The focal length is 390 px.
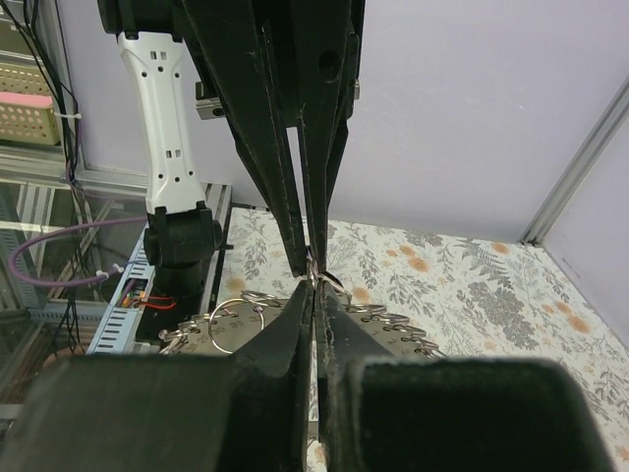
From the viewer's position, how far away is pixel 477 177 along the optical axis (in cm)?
83.1

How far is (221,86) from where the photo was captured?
0.126 metres

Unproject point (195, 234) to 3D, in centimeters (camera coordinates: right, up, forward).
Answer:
(-14.8, 0.7, 46.4)

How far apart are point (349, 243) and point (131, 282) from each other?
15.06 inches

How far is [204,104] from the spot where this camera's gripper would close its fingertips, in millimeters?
108

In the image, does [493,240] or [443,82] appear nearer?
[443,82]

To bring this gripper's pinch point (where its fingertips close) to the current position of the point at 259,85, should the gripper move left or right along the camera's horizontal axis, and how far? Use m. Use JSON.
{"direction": "left", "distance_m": 0.019}

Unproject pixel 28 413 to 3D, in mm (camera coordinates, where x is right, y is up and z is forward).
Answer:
(-24, -14, 31)

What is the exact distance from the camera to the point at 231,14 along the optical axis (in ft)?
0.366

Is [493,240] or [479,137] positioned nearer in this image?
[479,137]

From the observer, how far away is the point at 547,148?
0.800 meters

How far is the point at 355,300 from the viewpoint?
2.030 ft

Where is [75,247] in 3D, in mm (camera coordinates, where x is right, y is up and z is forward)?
(-380, -11, 597)

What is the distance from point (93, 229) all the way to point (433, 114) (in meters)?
0.645

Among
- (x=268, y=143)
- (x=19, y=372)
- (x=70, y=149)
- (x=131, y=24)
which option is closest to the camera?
(x=268, y=143)

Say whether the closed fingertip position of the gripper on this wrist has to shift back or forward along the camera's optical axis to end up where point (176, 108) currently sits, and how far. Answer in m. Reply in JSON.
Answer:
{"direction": "forward", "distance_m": 0.283}

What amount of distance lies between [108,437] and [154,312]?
531 millimetres

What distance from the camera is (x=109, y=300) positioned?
0.523 meters

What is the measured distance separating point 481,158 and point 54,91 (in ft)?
2.652

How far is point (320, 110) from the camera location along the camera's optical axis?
13.5 cm

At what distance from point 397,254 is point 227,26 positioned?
26.07 inches

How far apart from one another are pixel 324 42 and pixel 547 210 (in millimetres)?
925

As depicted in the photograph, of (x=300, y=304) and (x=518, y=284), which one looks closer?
(x=300, y=304)

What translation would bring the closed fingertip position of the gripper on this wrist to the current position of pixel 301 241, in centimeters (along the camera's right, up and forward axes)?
(-0.6, 1.8, 0.6)

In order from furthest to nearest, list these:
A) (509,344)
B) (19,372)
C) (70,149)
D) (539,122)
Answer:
1. (19,372)
2. (539,122)
3. (70,149)
4. (509,344)

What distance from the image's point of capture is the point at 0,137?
2.500ft

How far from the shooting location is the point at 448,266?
743 millimetres
